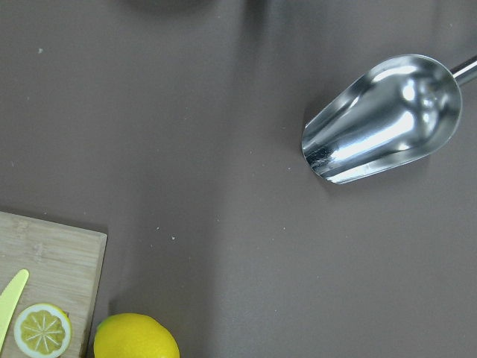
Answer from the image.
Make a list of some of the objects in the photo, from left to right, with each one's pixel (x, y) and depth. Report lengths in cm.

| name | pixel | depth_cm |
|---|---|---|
| yellow-green knife | [9, 298] | 35.4 |
| lemon slice | [42, 330] | 35.1 |
| wooden cutting board | [63, 263] | 35.5 |
| yellow lemon | [121, 335] | 32.0 |
| metal scoop | [405, 108] | 32.8 |

